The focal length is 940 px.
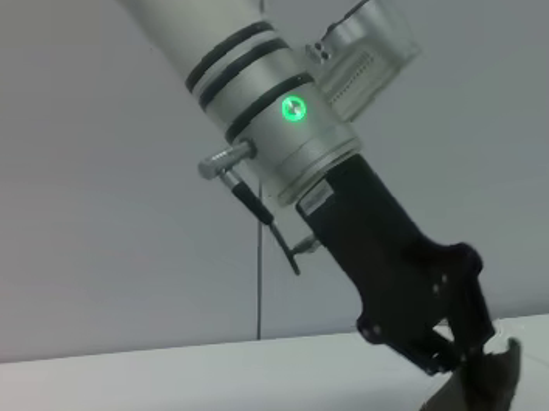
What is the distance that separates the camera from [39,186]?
0.782 meters

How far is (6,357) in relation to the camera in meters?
0.791

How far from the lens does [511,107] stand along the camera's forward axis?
0.931m

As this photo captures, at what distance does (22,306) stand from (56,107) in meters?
0.164

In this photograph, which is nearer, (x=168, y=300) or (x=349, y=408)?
(x=349, y=408)

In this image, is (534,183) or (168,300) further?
(534,183)

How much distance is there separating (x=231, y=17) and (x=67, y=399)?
1.060 ft

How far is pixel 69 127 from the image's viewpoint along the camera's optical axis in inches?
30.92

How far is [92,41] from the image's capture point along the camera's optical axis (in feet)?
2.570

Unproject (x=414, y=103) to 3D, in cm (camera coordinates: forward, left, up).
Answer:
(89.4, -13.4, 9.8)

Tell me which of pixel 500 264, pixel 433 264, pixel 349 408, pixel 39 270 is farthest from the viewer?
pixel 500 264

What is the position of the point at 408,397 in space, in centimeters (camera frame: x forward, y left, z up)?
(70.0, -10.1, -14.5)

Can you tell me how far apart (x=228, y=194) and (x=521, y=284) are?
339 mm

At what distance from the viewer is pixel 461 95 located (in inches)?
35.81

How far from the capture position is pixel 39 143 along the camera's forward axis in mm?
778

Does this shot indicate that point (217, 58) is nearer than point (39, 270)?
Yes

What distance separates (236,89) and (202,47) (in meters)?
0.030

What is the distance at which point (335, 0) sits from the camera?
0.852 m

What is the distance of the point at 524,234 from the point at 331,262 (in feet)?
0.728

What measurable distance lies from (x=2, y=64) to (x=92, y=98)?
7.2 cm

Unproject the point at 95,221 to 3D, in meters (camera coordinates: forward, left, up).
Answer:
(0.803, 0.148, -0.013)

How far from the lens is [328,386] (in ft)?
2.381

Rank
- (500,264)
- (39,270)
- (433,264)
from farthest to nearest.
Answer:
(500,264) → (39,270) → (433,264)
